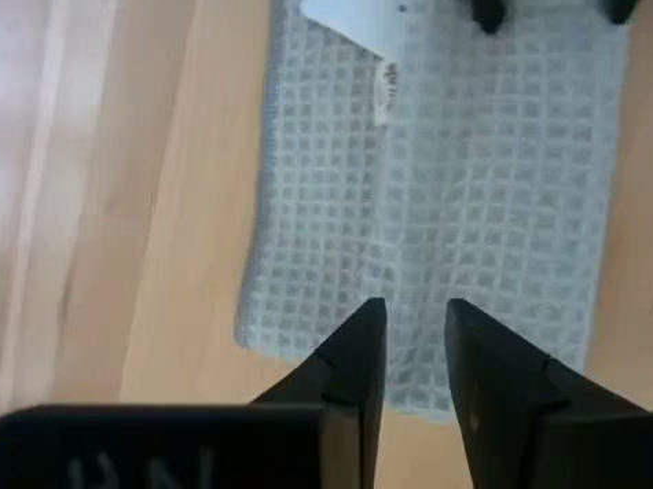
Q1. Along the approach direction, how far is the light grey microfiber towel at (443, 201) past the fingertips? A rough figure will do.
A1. 6 cm

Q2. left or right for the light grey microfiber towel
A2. right

